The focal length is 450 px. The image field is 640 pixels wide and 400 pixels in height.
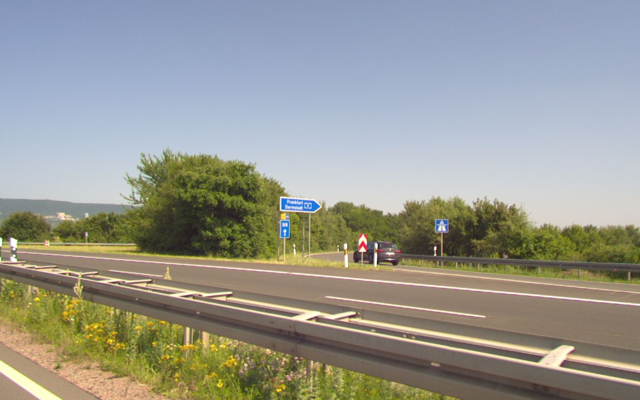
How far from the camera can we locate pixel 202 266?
21.3 meters

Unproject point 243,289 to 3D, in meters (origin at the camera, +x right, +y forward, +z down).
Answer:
(-2.18, 12.79, 2.49)

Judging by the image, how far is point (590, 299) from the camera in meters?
10.5

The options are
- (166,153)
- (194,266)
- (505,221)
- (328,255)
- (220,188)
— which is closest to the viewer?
(194,266)

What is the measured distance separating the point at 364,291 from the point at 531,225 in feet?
65.4

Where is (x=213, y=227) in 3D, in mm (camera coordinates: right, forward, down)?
(-7042, 29746, 1754)

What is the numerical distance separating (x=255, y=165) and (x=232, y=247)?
5.71 m

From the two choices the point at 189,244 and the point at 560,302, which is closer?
the point at 560,302

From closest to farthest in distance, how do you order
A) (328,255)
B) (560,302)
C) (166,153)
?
(560,302)
(166,153)
(328,255)

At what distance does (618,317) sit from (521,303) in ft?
6.32

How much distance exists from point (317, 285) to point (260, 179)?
1837 cm

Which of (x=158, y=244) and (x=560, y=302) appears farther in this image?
(x=158, y=244)

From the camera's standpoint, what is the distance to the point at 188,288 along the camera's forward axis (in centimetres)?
1327

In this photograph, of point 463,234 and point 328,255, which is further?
point 328,255

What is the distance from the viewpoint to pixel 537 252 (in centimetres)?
2725

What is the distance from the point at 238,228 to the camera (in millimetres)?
30396

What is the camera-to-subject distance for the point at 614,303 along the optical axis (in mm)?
9931

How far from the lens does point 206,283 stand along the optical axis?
14.4 metres

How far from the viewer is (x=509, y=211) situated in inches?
1272

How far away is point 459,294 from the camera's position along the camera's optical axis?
11.7 metres

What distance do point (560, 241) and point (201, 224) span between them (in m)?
23.2

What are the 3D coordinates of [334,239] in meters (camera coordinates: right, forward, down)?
(2.28, 74.79, 6.34)

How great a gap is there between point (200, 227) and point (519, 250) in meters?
20.5
